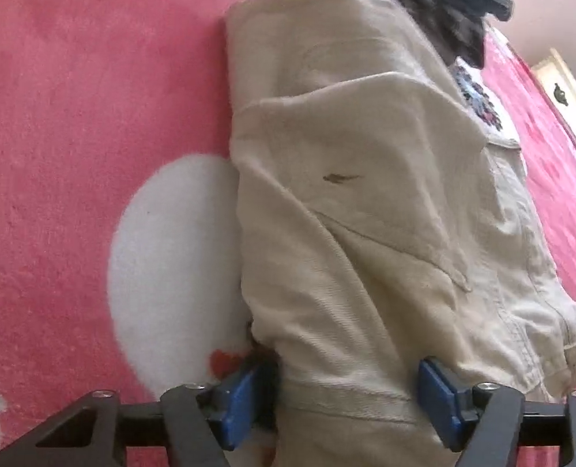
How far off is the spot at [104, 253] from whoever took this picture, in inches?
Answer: 5.3
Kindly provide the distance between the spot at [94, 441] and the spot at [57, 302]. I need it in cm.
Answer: 6.0
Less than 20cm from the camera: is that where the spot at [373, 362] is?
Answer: Yes.
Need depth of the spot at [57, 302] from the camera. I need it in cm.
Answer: 11.8
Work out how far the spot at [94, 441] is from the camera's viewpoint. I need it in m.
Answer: 0.071
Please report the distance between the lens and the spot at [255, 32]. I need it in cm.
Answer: 19.2
